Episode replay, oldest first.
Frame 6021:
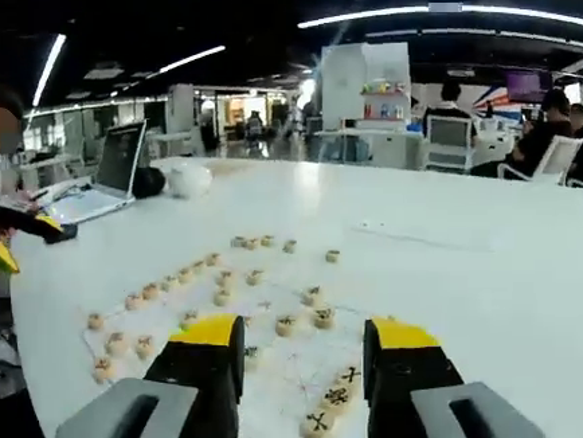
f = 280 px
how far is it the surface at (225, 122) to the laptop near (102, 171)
~5.22 metres
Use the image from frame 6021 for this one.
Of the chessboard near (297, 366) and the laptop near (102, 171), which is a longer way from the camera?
the laptop
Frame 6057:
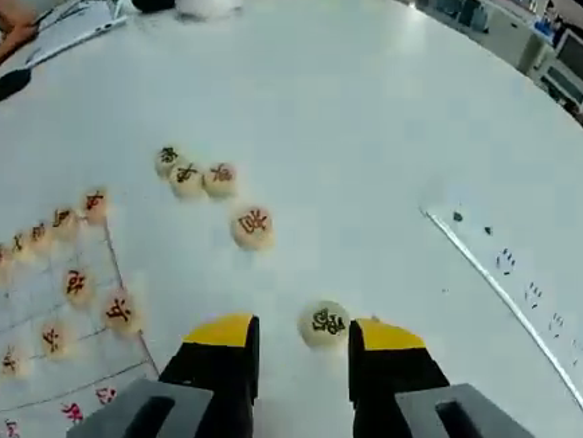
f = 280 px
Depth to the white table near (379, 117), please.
~0.27 metres
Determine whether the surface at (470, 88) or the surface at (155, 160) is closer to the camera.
the surface at (155, 160)
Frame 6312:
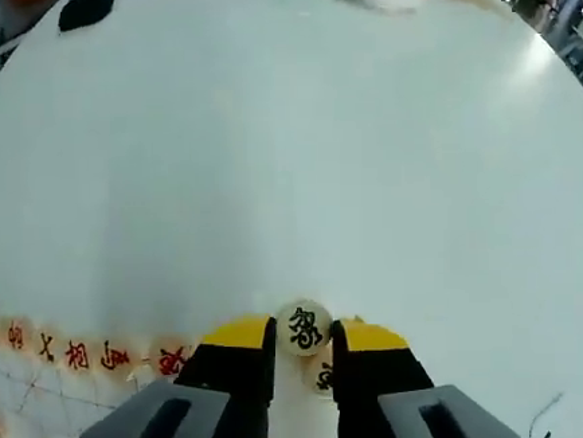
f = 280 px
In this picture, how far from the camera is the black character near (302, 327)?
~0.13 metres
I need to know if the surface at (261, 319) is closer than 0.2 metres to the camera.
yes
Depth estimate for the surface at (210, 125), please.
~0.19 metres
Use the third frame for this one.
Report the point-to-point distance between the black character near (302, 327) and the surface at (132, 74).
~0.25 metres
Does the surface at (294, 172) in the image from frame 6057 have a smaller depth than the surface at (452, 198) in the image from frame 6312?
no
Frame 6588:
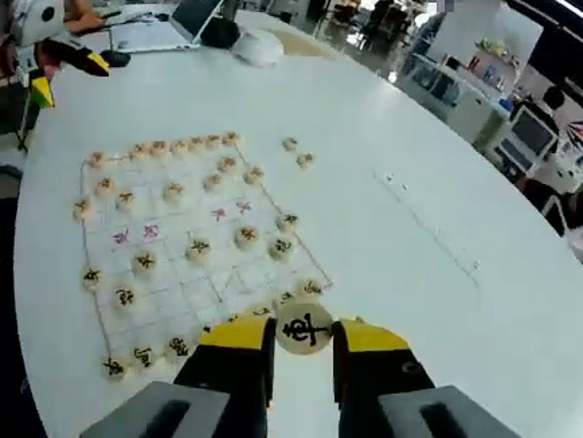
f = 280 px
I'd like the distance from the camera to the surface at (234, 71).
~0.66 metres
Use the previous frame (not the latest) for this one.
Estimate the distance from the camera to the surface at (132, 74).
~0.21 metres
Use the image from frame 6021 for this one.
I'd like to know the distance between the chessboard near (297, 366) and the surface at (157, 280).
~0.26 metres
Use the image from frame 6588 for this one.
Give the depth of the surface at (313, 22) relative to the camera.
~4.97 metres
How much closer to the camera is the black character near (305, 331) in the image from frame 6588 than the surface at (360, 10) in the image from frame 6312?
0.16 metres
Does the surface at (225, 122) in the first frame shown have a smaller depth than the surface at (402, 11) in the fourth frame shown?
no
